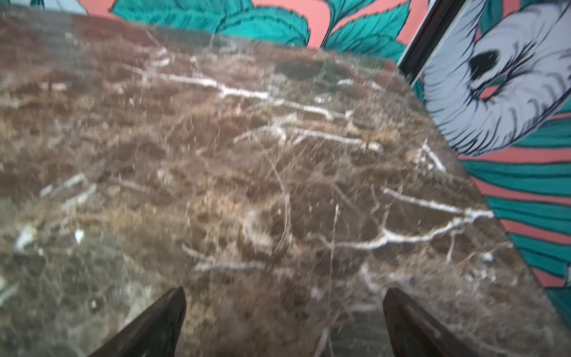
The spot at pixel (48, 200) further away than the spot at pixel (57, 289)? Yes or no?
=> Yes.
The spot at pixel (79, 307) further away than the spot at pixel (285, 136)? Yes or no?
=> No.
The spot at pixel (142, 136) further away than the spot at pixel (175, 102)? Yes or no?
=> No.
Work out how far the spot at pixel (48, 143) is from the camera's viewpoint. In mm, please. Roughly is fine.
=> 174
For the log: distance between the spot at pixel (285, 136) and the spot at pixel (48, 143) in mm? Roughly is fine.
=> 212
